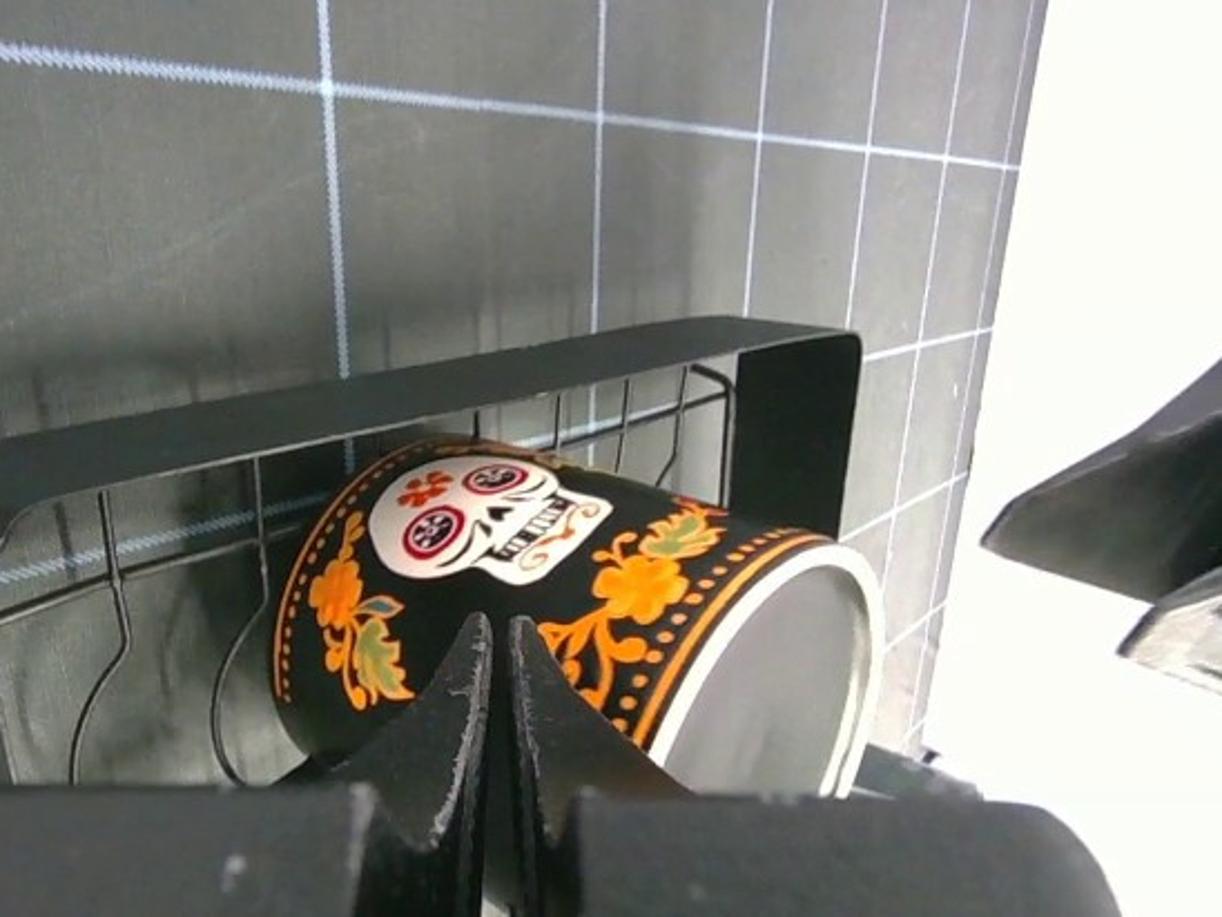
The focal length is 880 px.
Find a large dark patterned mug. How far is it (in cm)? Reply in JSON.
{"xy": [723, 634], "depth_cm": 15.2}
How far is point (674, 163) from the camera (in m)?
0.331
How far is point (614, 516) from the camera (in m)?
0.181
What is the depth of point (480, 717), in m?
0.101
